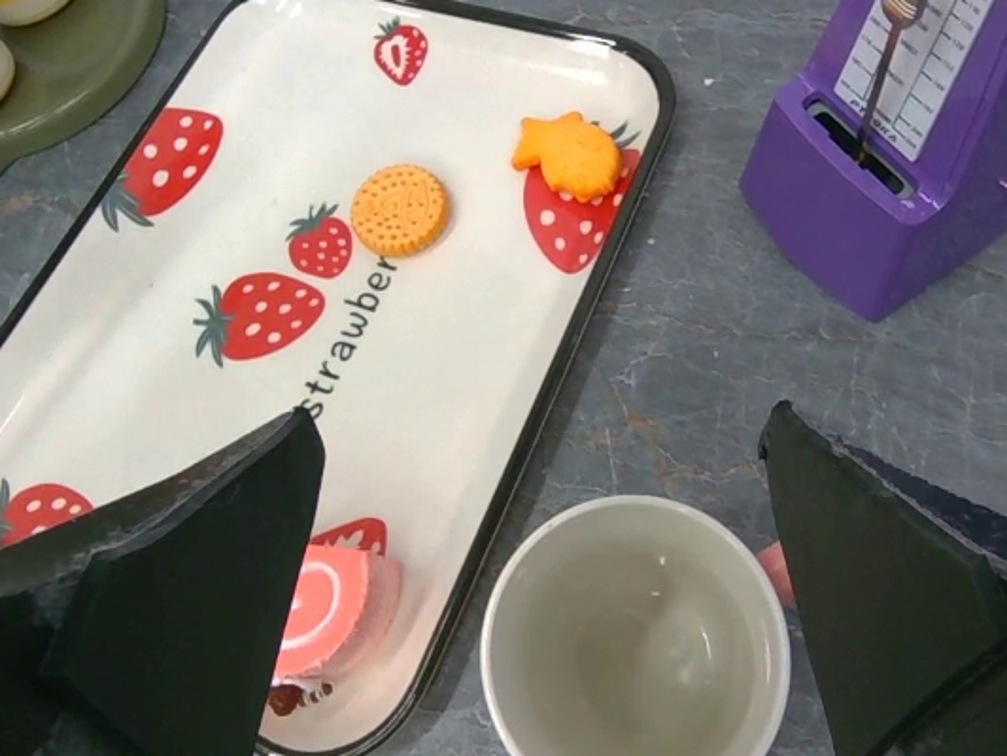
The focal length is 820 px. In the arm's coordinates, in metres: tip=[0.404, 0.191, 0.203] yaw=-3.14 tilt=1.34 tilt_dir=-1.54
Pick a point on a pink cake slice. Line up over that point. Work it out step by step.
Pink cake slice: at (350, 579)
Going straight down, the gripper lands at: (581, 535)
Offset right in the image ≈ -0.090 m
Offset up in the image ≈ -0.001 m
Image right, in the arm's axes = (cos(yaw), sin(yaw)) = (cos(-3.14), sin(-3.14)) = (-1.000, -0.002)
Image up, in the arm's axes = (-sin(yaw), cos(yaw)) = (0.002, -1.000)
Move = offset right × image right + offset up × image up = -0.090 × (-1.000, -0.002) + (-0.001) × (0.002, -1.000) = (0.090, 0.001) m
New position = tip + move = (0.404, 0.191) + (0.090, 0.001) = (0.494, 0.192) m
Length of the move = √(0.090² + 0.001²) = 0.090 m
Lined up already (within 0.02 m)? 0.090 ≥ 0.02, so no
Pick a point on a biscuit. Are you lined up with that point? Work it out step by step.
Biscuit: at (401, 201)
Going straight down, the gripper lands at: (581, 535)
Offset right in the image ≈ -0.092 m
Offset up in the image ≈ 0.179 m
Image right, in the arm's axes = (cos(yaw), sin(yaw)) = (cos(-3.14), sin(-3.14)) = (-1.000, -0.002)
Image up, in the arm's axes = (-sin(yaw), cos(yaw)) = (0.002, -1.000)
Move = offset right × image right + offset up × image up = -0.092 × (-1.000, -0.002) + 0.179 × (0.002, -1.000) = (0.092, -0.179) m
New position = tip + move = (0.404, 0.191) + (0.092, -0.179) = (0.496, 0.012) m
Length of the move = √(0.092² + (-0.179)²) = 0.201 m
Lined up (within 0.02 m)? 0.201 ≥ 0.02, so no
